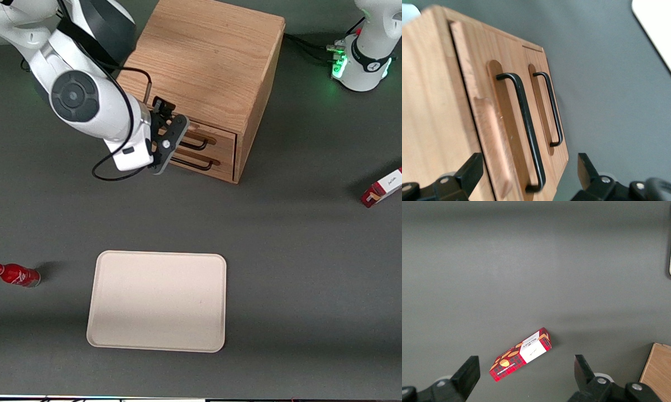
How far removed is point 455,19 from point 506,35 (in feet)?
0.307

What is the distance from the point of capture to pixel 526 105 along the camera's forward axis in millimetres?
204

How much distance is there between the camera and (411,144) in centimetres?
21.1

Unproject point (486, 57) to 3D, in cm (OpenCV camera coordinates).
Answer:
(-6.5, -5.4, 20.1)

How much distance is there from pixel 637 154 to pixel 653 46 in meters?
0.269

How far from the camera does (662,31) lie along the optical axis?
35.3cm

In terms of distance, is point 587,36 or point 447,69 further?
point 587,36

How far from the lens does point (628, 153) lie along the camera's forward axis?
1.390ft

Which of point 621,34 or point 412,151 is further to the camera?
point 621,34

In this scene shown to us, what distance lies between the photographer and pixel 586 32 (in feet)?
1.353

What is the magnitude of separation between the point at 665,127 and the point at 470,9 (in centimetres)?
65.9

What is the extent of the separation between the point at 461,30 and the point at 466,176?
146 mm

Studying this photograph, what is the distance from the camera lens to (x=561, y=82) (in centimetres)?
46.0

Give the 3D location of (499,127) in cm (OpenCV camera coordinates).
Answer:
(-4.7, 3.2, 19.4)

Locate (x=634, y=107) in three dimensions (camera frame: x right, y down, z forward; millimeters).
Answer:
(239, 16, 400)

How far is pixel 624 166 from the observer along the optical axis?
43.4 cm

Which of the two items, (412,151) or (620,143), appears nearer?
(412,151)

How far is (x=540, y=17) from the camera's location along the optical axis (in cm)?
44.8

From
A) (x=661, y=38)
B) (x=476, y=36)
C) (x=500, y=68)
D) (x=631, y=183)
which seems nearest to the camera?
(x=631, y=183)

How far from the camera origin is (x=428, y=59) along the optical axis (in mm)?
173

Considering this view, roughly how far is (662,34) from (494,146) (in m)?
0.416

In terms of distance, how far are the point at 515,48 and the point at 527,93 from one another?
80 millimetres

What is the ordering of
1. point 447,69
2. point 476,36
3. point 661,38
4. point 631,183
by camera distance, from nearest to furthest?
point 631,183 < point 447,69 < point 476,36 < point 661,38
